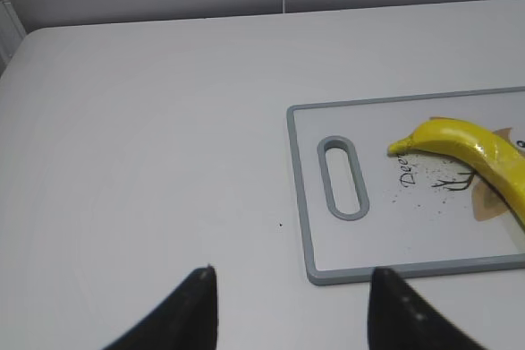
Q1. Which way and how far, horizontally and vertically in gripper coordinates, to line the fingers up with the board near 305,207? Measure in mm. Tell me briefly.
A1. Move 16 millimeters to the right and 95 millimeters down.

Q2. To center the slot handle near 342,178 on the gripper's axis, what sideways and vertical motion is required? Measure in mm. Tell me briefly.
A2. Move 55 millimeters to the right and 77 millimeters down.

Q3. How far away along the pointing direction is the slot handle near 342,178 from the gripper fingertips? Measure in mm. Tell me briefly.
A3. The slot handle near 342,178 is 316 millimeters ahead.

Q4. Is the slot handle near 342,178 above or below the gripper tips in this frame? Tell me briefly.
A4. The slot handle near 342,178 appears above the gripper tips in the frame.

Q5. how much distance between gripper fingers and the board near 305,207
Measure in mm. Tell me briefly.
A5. About 302 millimeters.

